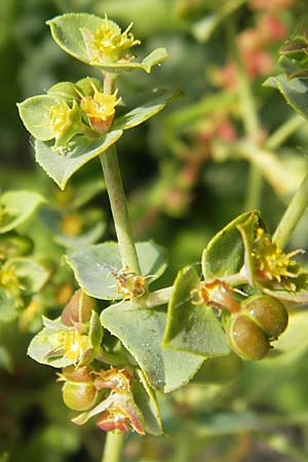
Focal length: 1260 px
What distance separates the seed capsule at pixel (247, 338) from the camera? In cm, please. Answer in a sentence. From where the picture was taken, the seed capsule at pixel (247, 338) is about 7.3 centimeters away.
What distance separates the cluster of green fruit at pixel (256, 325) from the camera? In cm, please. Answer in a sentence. From where the picture was taken, the cluster of green fruit at pixel (256, 325) is about 7.3 centimeters away.
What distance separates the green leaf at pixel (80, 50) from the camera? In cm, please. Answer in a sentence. From where the picture was taken, the green leaf at pixel (80, 50) is about 8.0 centimeters away.
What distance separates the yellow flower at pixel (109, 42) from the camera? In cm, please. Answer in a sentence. From where the picture was taken, the yellow flower at pixel (109, 42) is about 7.8 centimeters away.
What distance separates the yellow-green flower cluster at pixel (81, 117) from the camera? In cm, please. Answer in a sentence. From where the picture was taken, the yellow-green flower cluster at pixel (81, 117) is about 7.8 centimeters away.
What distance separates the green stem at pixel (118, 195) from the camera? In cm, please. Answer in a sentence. From where the picture was taken, the green stem at pixel (118, 195) is about 7.7 centimeters away.
